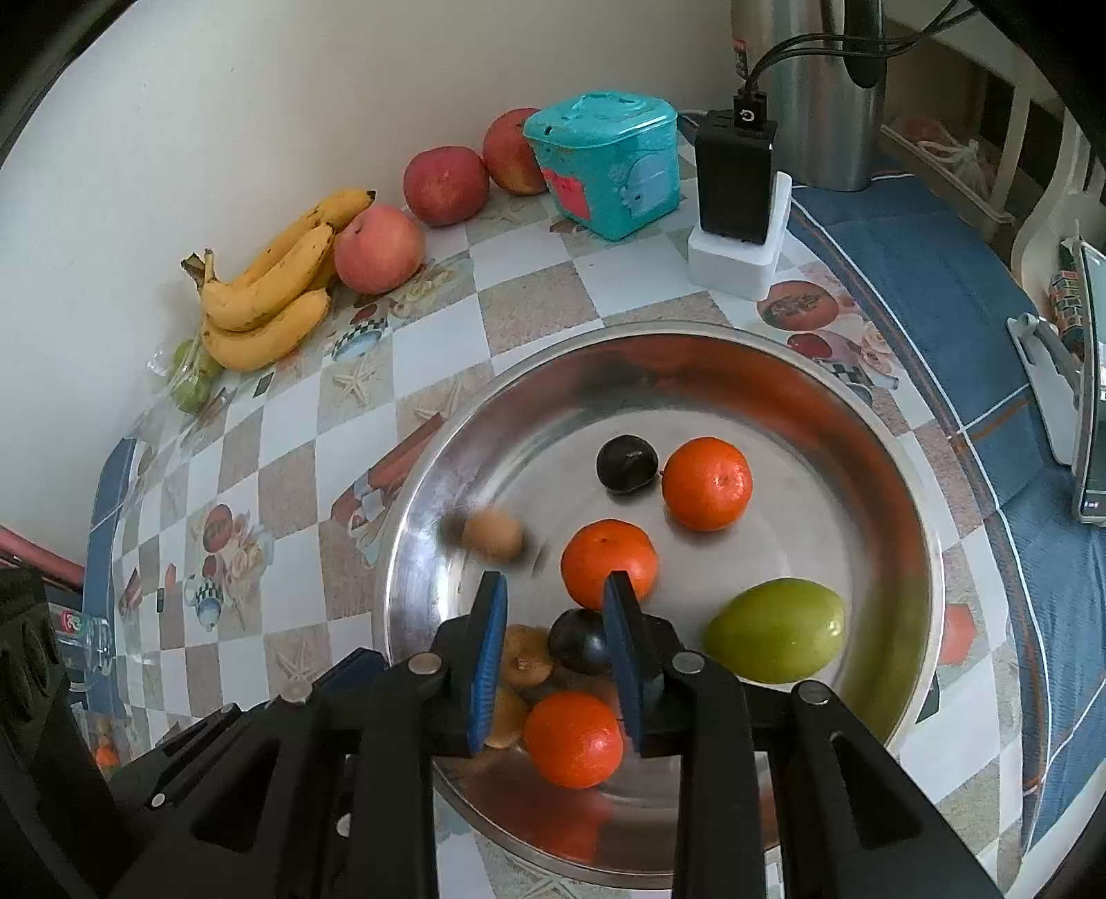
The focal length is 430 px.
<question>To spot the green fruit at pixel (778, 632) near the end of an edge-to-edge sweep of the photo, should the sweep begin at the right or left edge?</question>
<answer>left</answer>
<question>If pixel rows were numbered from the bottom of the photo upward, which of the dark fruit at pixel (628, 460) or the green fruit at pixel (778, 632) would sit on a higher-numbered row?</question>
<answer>the dark fruit</answer>
